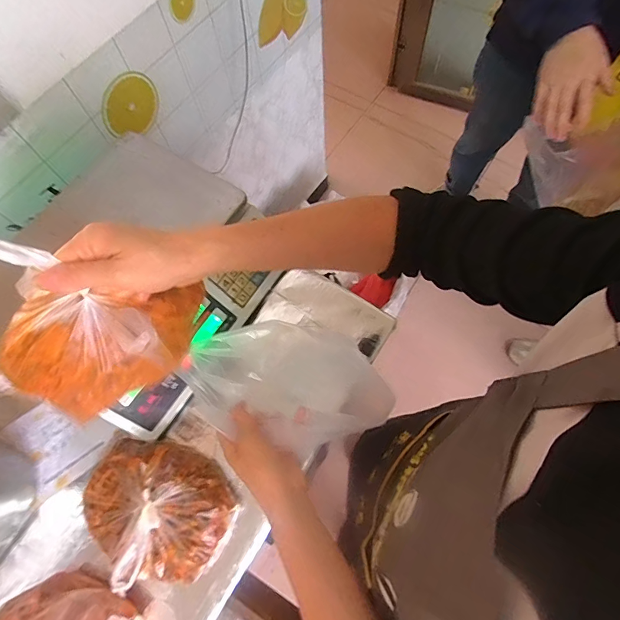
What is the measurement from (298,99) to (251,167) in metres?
0.255

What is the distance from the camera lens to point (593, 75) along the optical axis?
634mm

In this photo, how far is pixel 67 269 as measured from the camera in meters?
0.295

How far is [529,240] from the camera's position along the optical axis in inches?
10.79

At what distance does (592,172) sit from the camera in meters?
0.772

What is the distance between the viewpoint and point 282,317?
0.596 m

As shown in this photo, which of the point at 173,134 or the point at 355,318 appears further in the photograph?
the point at 173,134

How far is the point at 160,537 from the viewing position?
468 mm

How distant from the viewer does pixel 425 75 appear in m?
2.017

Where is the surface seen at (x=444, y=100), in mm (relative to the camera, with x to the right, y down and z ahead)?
(718, -1121, 2089)

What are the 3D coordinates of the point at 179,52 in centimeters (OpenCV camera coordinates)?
(-24.2, -47.8, 72.7)

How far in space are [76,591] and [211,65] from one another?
2.909 ft

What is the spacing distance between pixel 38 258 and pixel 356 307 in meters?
0.413

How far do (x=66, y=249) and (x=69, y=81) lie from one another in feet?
1.474

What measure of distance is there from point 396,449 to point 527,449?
0.355 m

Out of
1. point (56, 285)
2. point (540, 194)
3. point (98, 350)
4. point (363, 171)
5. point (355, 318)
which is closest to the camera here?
point (56, 285)

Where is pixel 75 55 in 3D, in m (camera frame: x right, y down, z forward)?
(-0.343, -0.375, 0.579)

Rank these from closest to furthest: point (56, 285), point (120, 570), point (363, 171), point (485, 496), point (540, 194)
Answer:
point (485, 496)
point (56, 285)
point (120, 570)
point (540, 194)
point (363, 171)

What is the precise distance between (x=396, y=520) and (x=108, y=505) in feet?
1.100

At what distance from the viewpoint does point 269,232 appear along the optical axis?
337 mm

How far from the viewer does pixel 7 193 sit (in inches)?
23.99

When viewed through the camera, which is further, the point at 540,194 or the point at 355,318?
the point at 540,194
